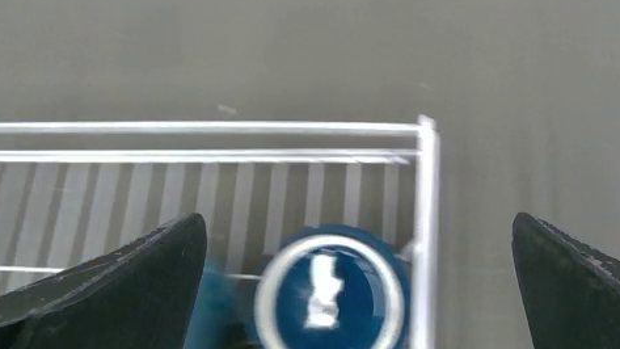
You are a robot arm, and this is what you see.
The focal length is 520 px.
Measured against the claw, the dish rack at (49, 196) lies left.
The approach depth from the fingertips to the dish rack is about 0.170 m.
